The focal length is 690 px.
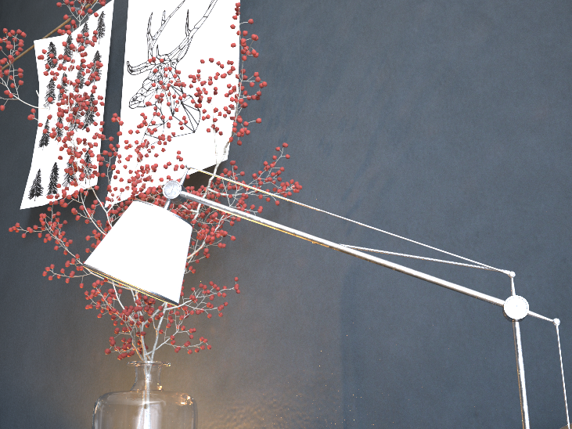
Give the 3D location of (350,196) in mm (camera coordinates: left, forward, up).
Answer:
(-120, 1302, 33)

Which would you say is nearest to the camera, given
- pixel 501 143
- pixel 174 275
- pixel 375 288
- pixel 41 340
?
pixel 174 275

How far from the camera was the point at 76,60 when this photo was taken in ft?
6.72

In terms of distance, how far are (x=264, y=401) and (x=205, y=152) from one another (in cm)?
52

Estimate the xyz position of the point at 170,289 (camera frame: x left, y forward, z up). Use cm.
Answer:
(13, 76, -8)

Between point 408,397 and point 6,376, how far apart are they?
1.50 metres

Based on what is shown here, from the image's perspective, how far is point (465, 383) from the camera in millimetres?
1055

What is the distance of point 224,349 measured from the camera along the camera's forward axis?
4.77 ft

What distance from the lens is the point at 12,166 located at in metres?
2.46

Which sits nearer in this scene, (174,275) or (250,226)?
(174,275)

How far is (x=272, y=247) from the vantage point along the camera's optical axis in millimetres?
1420

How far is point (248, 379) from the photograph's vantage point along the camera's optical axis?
54.6 inches

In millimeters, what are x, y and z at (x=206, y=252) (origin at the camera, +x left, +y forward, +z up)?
(136, 1181, -65)

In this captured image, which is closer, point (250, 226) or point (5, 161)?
point (250, 226)

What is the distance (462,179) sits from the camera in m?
1.14

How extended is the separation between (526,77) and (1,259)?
1887 mm

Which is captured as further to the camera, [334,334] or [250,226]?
[250,226]

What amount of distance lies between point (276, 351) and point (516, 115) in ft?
2.03

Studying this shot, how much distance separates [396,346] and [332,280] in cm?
19

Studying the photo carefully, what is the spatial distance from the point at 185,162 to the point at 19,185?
3.69 ft

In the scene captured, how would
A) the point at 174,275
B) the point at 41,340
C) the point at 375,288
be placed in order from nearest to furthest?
the point at 174,275, the point at 375,288, the point at 41,340

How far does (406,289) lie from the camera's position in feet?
3.83

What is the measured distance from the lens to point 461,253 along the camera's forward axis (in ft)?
3.64
